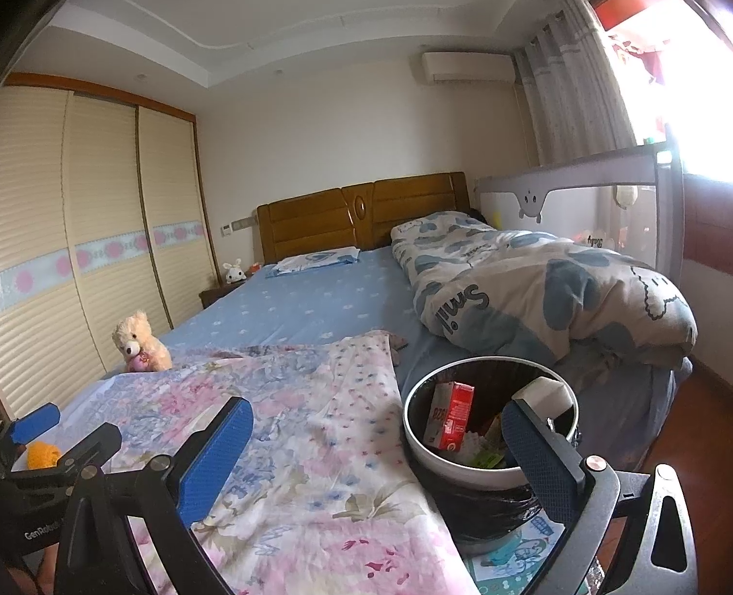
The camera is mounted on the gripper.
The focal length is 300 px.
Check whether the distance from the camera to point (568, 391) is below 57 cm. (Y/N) Y
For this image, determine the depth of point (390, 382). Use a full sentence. Along the camera's viewing axis, point (390, 382) is 43.9 cm out.
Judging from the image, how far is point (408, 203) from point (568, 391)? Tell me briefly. Straight-line distance, point (408, 203) to point (568, 391): 222.0 cm.
